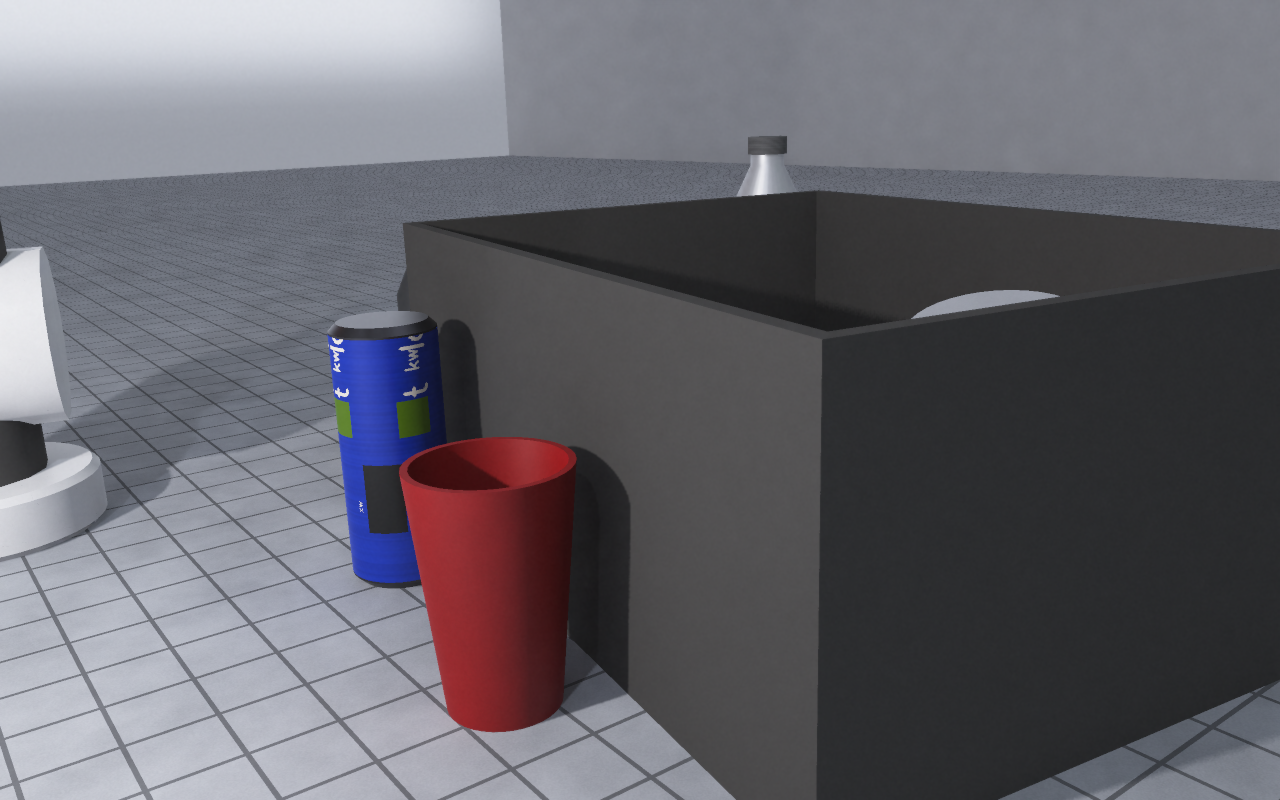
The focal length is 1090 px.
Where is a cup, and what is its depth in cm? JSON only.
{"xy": [495, 573], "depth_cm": 39.5}
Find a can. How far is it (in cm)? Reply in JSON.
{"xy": [384, 431], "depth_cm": 52.4}
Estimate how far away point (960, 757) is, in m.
0.356
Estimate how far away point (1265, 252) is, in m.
0.481
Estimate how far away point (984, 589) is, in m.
0.344
